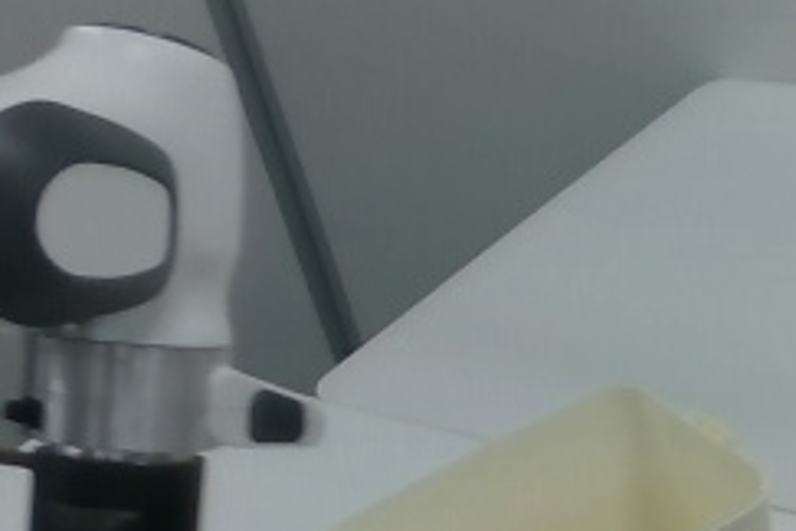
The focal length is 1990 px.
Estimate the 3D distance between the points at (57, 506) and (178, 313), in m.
0.10
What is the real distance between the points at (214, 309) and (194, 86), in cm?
9.7
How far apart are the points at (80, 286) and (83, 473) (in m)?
0.11
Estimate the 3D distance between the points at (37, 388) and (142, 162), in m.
0.12
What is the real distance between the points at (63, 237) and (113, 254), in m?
0.03
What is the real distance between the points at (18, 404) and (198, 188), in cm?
12.2
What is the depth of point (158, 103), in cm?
83.4
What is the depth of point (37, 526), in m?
0.88
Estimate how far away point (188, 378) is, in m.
0.86
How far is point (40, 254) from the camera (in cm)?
76.6
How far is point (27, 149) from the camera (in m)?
0.76
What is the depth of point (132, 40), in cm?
83.6
